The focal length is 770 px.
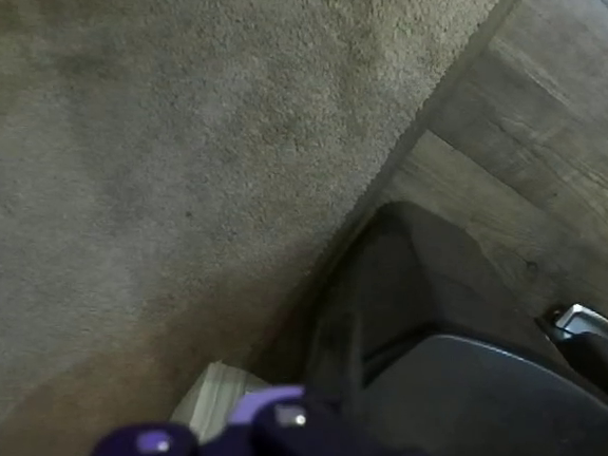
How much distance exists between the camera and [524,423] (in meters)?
0.673

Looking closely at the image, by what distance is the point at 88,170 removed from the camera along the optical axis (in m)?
1.204

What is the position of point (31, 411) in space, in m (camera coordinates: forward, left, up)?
(1.338, 0.438, -0.302)

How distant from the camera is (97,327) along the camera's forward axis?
50.59 inches

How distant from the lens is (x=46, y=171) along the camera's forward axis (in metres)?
1.207

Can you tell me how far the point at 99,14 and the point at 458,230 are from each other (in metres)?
0.601

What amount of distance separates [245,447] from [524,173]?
1.137 metres

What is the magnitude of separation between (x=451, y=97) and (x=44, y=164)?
23.64 inches

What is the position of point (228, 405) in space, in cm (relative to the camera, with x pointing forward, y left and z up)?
(119.5, 11.2, -27.1)

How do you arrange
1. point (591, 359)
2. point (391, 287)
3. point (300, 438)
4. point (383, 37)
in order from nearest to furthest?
1. point (300, 438)
2. point (391, 287)
3. point (591, 359)
4. point (383, 37)

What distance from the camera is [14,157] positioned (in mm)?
1201

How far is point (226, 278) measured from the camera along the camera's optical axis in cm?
125.2

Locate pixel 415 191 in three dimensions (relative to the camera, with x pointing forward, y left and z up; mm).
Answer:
(1203, -175, 57)

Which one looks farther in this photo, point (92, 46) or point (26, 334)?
point (26, 334)

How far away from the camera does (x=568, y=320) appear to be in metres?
1.197

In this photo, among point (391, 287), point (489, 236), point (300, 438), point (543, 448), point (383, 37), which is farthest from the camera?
point (489, 236)

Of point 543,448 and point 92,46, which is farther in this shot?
point 92,46

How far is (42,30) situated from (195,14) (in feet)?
0.673

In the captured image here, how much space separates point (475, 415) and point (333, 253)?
0.588 meters

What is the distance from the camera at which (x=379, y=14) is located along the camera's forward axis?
111.8 centimetres

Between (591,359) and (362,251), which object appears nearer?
(591,359)

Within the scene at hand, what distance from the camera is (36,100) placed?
117.3 centimetres

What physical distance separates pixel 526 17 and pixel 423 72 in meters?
0.169
